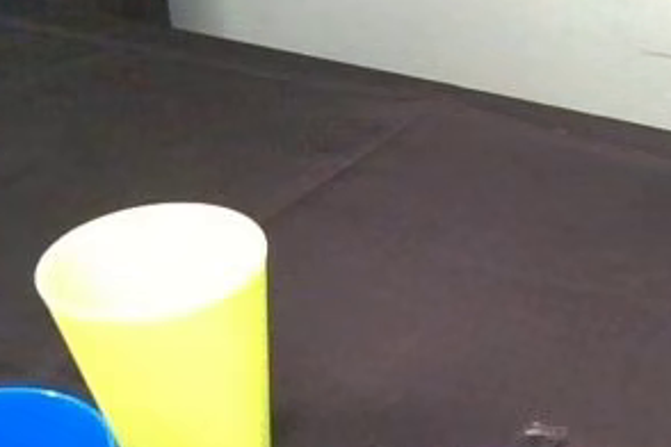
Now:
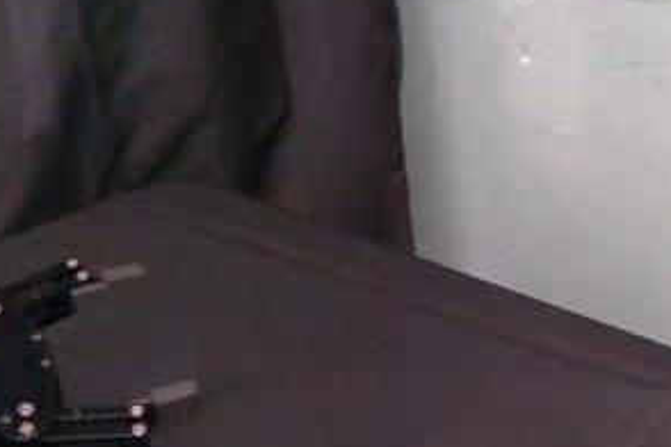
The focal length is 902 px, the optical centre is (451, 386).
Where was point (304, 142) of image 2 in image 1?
out of view
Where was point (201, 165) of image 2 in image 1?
out of view
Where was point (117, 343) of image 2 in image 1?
out of view
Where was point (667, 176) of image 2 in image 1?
out of view
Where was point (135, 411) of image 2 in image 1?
out of view
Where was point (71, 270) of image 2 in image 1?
out of view
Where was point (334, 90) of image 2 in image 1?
out of view
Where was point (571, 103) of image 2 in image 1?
out of view
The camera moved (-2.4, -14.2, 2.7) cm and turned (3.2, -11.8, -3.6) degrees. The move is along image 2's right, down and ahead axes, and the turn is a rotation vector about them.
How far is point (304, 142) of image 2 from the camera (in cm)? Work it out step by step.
In image 1: out of view, so can't triangulate
Estimated depth ≈ 90.5 cm
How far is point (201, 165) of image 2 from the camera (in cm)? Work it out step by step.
In image 1: out of view, so can't triangulate
Estimated depth ≈ 87.5 cm
